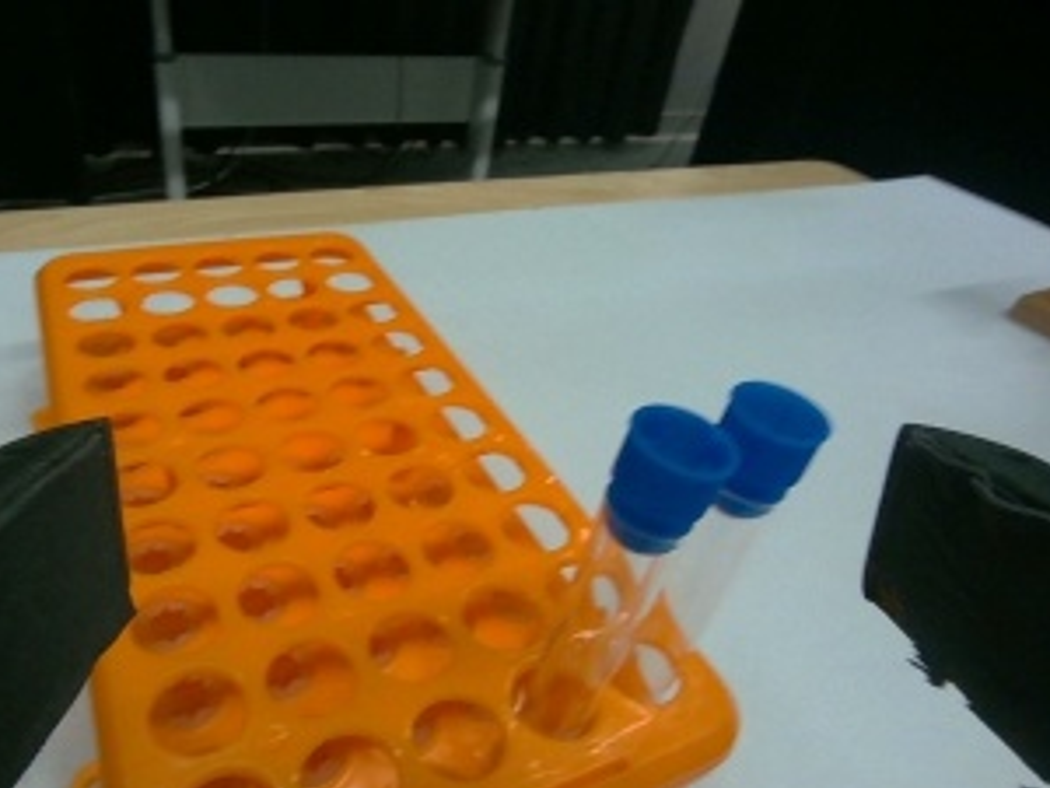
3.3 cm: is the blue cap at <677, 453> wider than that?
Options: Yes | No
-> No
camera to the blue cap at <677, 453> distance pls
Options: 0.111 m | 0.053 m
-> 0.111 m
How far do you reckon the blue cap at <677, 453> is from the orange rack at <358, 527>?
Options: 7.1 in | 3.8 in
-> 3.8 in
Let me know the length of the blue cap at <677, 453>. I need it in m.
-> 0.022 m
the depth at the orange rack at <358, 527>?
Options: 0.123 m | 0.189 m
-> 0.189 m
